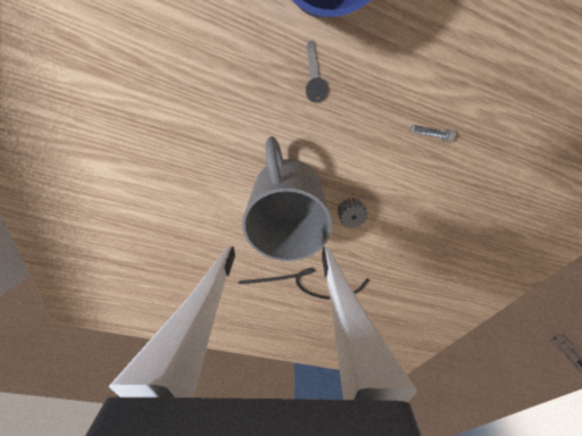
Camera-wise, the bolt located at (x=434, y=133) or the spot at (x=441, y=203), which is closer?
bolt located at (x=434, y=133)
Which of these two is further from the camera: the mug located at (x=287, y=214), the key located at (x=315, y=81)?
mug
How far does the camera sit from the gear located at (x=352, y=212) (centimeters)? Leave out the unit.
27.5
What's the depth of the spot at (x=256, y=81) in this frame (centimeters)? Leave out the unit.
21.6
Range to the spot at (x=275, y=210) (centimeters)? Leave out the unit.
29.5
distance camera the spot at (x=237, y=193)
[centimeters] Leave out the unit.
28.5
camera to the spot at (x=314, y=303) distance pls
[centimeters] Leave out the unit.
41.5
